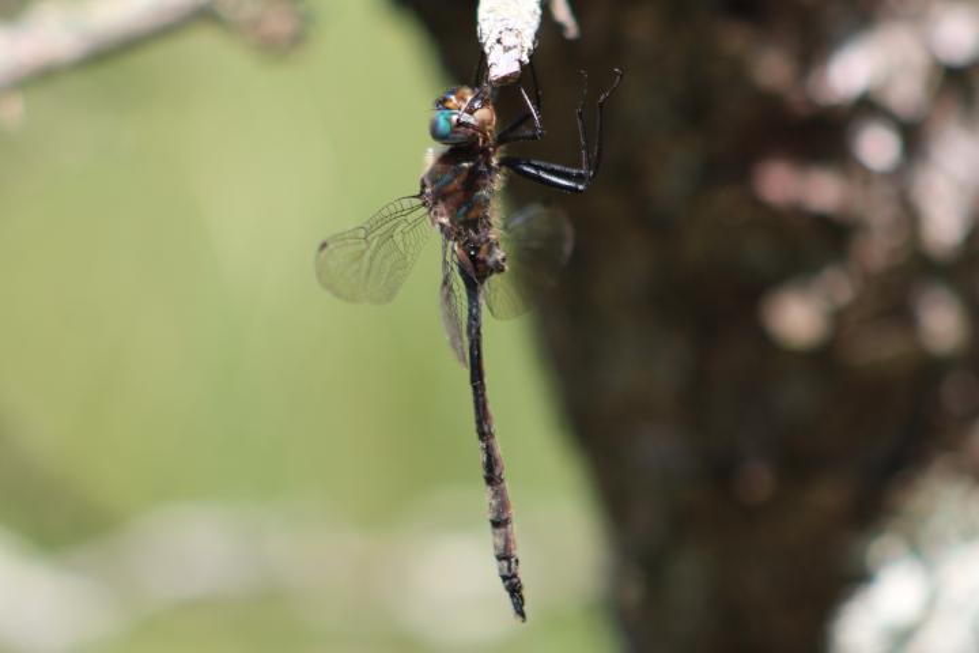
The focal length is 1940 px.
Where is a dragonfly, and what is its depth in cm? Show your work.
Position in the image: (471, 252)
Edge pixels: (479, 85), (516, 615)
Apparent span = sqrt((516 - 479)**2 + (615 - 85)**2) = 531 px
Physical span ~ 5.4 cm
Depth = focal length * physical span / apparent span = 1940 * 5.4 / 531 = 19.7 cm
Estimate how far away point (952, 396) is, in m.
0.198
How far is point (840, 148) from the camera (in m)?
0.186
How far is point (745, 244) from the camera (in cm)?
18.8
